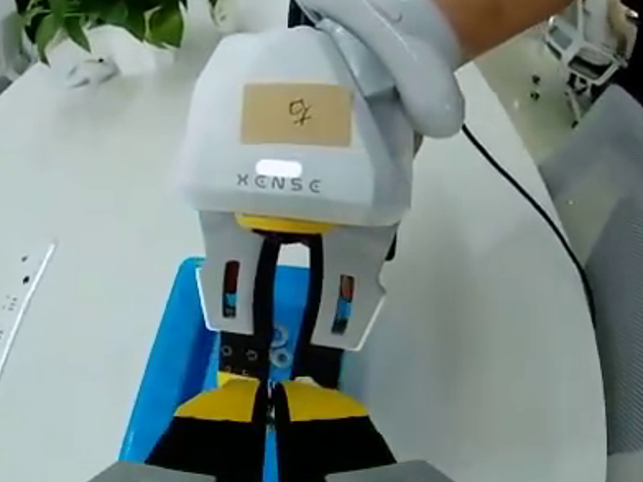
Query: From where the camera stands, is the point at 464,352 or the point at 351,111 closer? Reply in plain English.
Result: Looks like the point at 351,111.
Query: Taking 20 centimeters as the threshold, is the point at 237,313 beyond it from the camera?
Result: No
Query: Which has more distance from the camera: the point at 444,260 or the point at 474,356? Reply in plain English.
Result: The point at 444,260 is further away.
